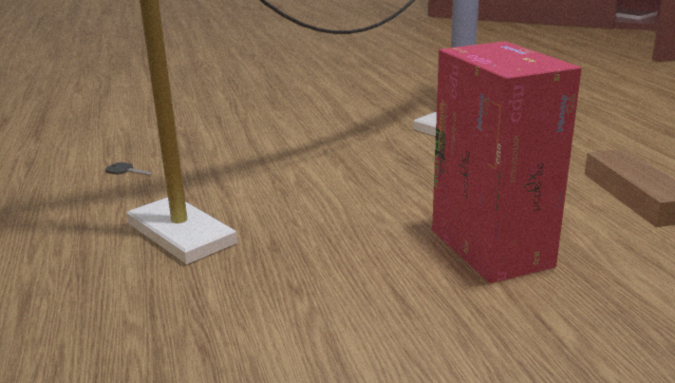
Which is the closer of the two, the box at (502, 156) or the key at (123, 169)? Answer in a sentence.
Between the key at (123, 169) and the box at (502, 156), the nearer to the camera turns out to be the box.
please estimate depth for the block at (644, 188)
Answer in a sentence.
The block at (644, 188) is at a depth of 0.615 m.
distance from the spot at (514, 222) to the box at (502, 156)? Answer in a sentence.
From the spot at (514, 222) to the box at (502, 156) it is 0.058 m.
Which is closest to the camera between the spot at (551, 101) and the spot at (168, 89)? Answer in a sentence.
Between the spot at (551, 101) and the spot at (168, 89), the lens is nearest to the spot at (551, 101).
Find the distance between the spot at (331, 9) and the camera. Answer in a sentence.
The spot at (331, 9) lies at roughly 1.640 m from the camera.
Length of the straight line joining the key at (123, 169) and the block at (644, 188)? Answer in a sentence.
Between the key at (123, 169) and the block at (644, 188), the distance is 0.531 m.
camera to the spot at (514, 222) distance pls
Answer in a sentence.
The spot at (514, 222) lies at roughly 0.506 m from the camera.
